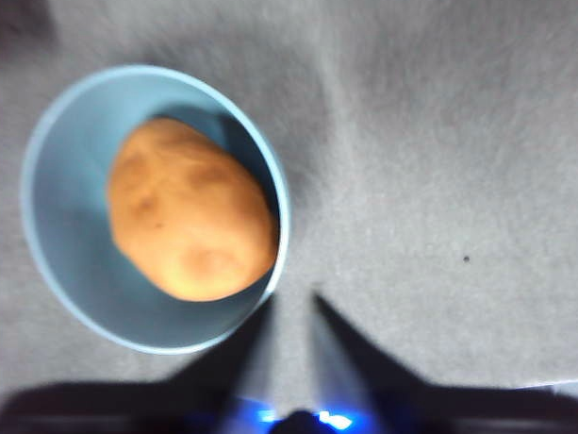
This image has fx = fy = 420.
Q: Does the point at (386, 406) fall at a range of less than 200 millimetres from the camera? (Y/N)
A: Y
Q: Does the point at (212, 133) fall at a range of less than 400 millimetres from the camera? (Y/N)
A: Y
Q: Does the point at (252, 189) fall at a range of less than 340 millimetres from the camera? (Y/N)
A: Y
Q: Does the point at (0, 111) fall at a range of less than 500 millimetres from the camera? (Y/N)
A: Y
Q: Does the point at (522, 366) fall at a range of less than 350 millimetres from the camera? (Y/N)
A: Y
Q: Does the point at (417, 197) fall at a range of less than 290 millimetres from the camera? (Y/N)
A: Y
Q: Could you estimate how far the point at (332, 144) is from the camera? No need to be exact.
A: 209 millimetres from the camera.
